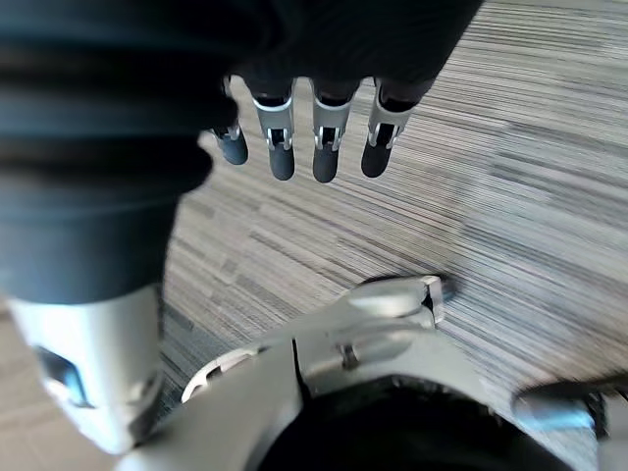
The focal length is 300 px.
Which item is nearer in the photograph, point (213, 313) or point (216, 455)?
point (216, 455)

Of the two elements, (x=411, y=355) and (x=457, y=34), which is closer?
(x=457, y=34)

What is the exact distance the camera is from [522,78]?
52.0cm

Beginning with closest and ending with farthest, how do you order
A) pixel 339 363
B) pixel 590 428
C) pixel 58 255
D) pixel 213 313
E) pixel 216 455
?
pixel 58 255, pixel 216 455, pixel 339 363, pixel 590 428, pixel 213 313

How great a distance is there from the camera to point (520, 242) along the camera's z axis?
0.512 metres

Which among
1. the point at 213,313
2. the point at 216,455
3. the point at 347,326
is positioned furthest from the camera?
the point at 213,313

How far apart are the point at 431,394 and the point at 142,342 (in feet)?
0.453

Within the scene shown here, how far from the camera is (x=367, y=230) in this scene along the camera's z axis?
635 millimetres

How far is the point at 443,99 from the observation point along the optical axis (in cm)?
58.3

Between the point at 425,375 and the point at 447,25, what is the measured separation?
0.158m

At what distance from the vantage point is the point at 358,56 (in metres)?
0.065

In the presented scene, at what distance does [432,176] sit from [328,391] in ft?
1.781

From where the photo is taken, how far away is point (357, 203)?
25.58 inches

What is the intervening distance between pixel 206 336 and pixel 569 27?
3.317ft

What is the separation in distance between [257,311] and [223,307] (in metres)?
0.117

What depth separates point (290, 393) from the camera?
123mm

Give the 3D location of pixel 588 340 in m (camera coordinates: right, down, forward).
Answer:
(0.448, 0.149, 0.464)

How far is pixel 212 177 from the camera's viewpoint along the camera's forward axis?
2.834 feet

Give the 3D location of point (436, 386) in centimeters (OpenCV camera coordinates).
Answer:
(6.8, 7.2, 15.5)

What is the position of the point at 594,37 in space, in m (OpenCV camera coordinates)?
(0.477, -0.347, 0.472)

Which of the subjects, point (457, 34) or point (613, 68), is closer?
point (457, 34)

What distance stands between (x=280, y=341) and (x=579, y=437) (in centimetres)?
56.9

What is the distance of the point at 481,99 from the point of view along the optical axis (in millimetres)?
551
